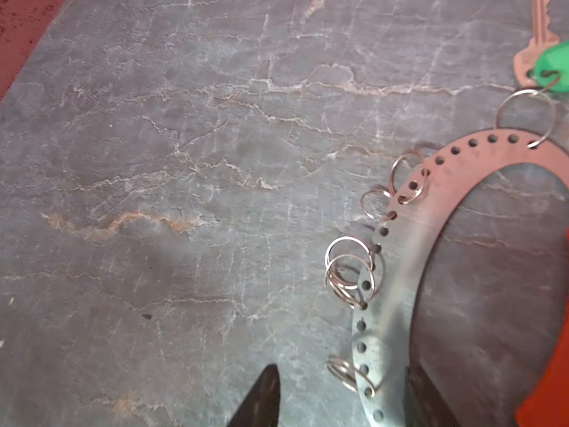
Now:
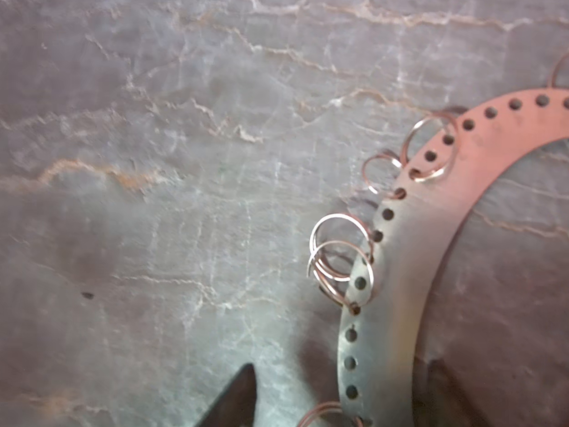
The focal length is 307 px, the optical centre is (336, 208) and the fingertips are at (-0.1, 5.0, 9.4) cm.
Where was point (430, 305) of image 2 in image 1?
[418, 299]
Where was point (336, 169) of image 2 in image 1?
[333, 206]
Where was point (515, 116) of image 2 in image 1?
[473, 151]
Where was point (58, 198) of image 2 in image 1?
[123, 242]
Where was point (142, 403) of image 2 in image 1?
[191, 398]
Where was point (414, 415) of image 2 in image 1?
[408, 388]
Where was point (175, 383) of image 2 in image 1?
[216, 381]
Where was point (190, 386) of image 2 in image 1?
[228, 382]
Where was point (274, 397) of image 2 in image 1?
[292, 386]
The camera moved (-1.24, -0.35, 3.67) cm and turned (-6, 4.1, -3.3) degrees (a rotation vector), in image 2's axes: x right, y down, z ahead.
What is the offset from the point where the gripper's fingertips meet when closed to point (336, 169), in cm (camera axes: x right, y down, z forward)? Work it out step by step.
Same point in image 1: (333, 206)
Lens distortion: small
With the camera's turn undone = (333, 206) rotated by (6, -4.1, 3.3) degrees = (312, 173)
Disparity in x = 312 - 336 = -24 px
Pixels from centre = 312 - 336 = -24 px
Depth = (focal length × move right - pixels from centre × move ahead) / disparity = (307 × (-1.24) - (-24) × 3.67) / (-24) = (-380.68 - (-88.08)) / (-24) = -292.6 / (-24) = 12.2 cm
Right of the camera = (x - centre x) × depth / focal length = (336 - 336) × 12.2 / 307 = 0.0 cm
Down from the camera = (y - centre y) × depth / focal length = (169 - 208) × 12.2 / 307 = -1.5 cm
Offset = (right, down, depth) - fingertips = (0.0, -1.5, 12.2) - (-0.1, 5.0, 9.4) = (0.1, -6.5, 2.8) cm
Would the fingertips close on that exact spot? no
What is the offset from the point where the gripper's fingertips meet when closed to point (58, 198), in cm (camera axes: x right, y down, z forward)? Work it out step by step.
Same point in image 1: (123, 242)
Lens distortion: small
With the camera's turn undone = (123, 242) rotated by (6, -4.1, 3.3) degrees = (89, 197)
Disparity in x = 89 - 58 = 31 px
Pixels from centre = 89 - 336 = -247 px
Depth = (focal length × move right - pixels from centre × move ahead) / disparity = (307 × (-1.24) - (-247) × 3.67) / 31 = (-380.68 - (-906.49)) / 31 = 525.81 / 31 = 17.0 cm
Right of the camera = (x - centre x) × depth / focal length = (58 - 336) × 17.0 / 307 = -15.4 cm
Down from the camera = (y - centre y) × depth / focal length = (198 - 208) × 17.0 / 307 = -0.6 cm
Offset = (right, down, depth) - fingertips = (-15.4, -0.6, 17.0) - (-0.1, 5.0, 9.4) = (-15.3, -5.6, 7.6) cm
Would the fingertips close on that exact spot? no
